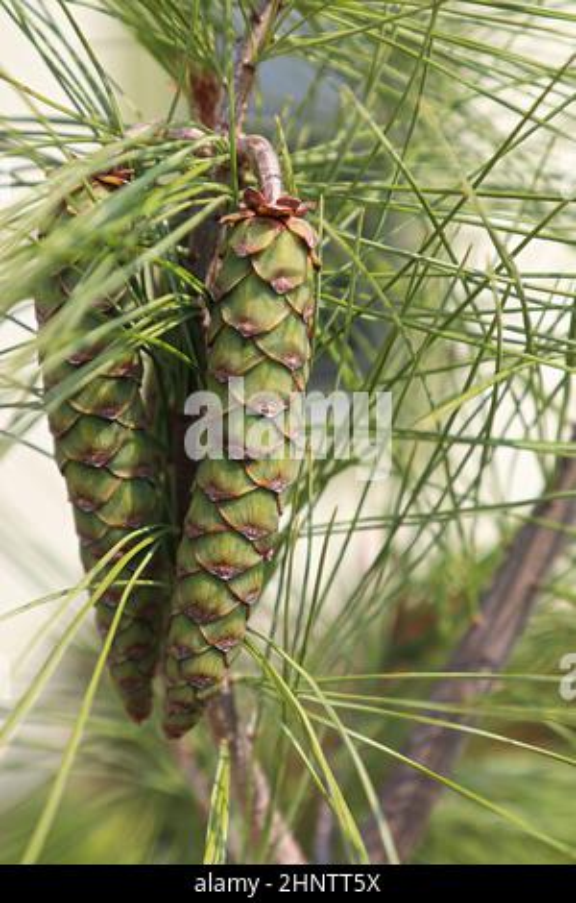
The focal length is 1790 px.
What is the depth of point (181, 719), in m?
0.438
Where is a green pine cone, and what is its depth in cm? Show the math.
Position in the image: (106, 469)
Opposite edges: (72, 196), (141, 719)
Apparent span = √((141 - 72)² + (719 - 196)²) = 528 px
Actual span ≈ 12.2 cm
Distance from the camera = focal length × actual span / apparent span = 1790 × 12.2 / 528 = 41.4 cm
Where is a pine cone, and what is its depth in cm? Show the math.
Position in the image: (250, 463)
Opposite edges: (189, 729), (285, 198)
Apparent span = √((285 - 189)² + (729 - 198)²) = 540 px
Actual span ≈ 12.0 cm
Distance from the camera = focal length × actual span / apparent span = 1790 × 12.0 / 540 = 39.8 cm
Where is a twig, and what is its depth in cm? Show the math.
Position in the image: (252, 782)
Opposite edges: (216, 698), (287, 863)
Apparent span = √((287 - 216)² + (863 - 698)²) = 180 px
Actual span ≈ 4.9 cm
Distance from the camera = focal length × actual span / apparent span = 1790 × 4.9 / 180 = 48.7 cm
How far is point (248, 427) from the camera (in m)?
0.396
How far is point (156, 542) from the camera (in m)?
0.427
